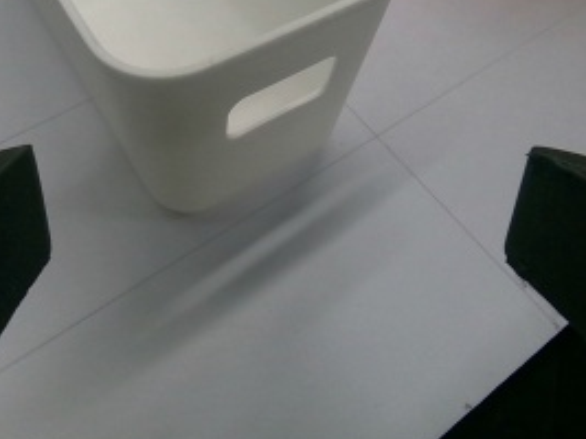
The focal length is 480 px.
closest to cam between the spot at (391,9) and the spot at (233,75)? The spot at (233,75).
For this image, determine the depth of the spot at (325,415). 171 millimetres.
Which of the two, the spot at (42,325) or the spot at (192,29), is further from the camera? The spot at (192,29).
Work out which of the spot at (36,229) and the spot at (532,365) is closer to the camera. The spot at (36,229).
